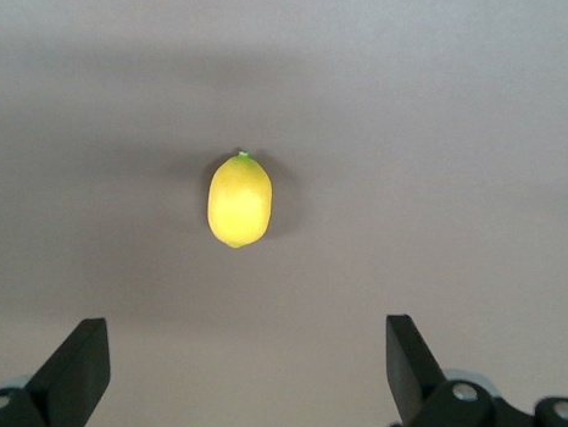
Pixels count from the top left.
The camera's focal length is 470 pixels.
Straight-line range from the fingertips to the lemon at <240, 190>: 262 mm.
